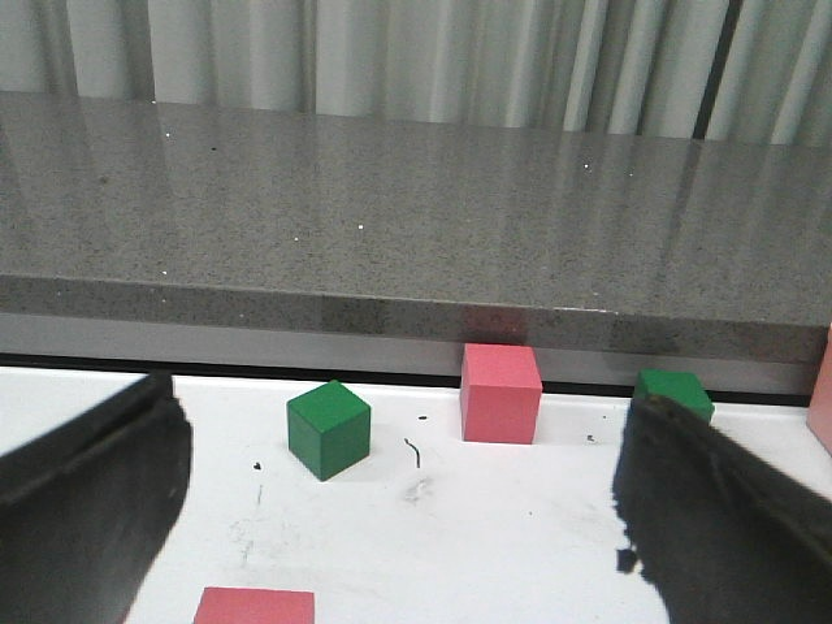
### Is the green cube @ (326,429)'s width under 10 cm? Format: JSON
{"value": true}

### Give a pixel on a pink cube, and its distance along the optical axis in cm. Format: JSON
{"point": [502, 393], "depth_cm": 52.3}

